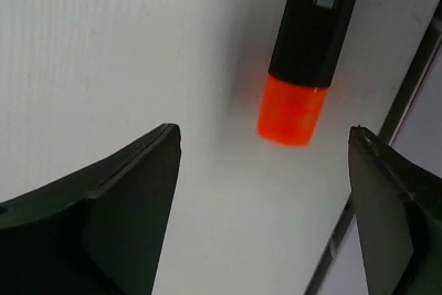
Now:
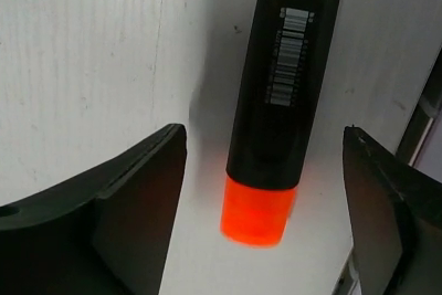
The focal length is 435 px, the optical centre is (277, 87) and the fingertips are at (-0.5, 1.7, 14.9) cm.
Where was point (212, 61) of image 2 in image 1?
out of view
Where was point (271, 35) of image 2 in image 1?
out of view
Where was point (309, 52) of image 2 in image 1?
out of view
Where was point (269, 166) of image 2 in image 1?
[307, 64]
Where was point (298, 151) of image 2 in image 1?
[333, 54]
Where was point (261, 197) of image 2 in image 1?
[298, 94]
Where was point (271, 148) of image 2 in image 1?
[311, 48]
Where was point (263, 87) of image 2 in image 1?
out of view
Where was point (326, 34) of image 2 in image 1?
out of view
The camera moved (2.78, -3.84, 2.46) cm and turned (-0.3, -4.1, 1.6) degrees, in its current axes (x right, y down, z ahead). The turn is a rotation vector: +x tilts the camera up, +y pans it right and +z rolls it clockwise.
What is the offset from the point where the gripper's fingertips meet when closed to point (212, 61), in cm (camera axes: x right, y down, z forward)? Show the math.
Same point in image 1: out of view, so can't triangulate
Depth ≈ 14.9 cm
Right of the camera = (x - centre x) * depth / focal length = (212 - 277) * 14.9 / 435 = -2.2 cm
Down from the camera = (y - centre y) * depth / focal length = (61 - 87) * 14.9 / 435 = -0.9 cm
From the fingertips = (right, down, depth) - fingertips = (-2.2, -0.9, 14.9) - (-0.5, 1.7, 14.9) = (-1.7, -2.6, 0.0) cm
Between the fingers? no
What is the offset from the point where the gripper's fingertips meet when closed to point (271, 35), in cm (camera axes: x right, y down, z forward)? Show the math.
Same point in image 1: out of view, so can't triangulate
Depth ≈ 13.1 cm
Right of the camera = (x - centre x) * depth / focal length = (271 - 277) * 13.1 / 435 = -0.2 cm
Down from the camera = (y - centre y) * depth / focal length = (35 - 87) * 13.1 / 435 = -1.6 cm
From the fingertips = (right, down, depth) - fingertips = (-0.2, -1.6, 13.1) - (-0.5, 1.7, 14.9) = (0.3, -3.3, -1.8) cm
Between the fingers? no
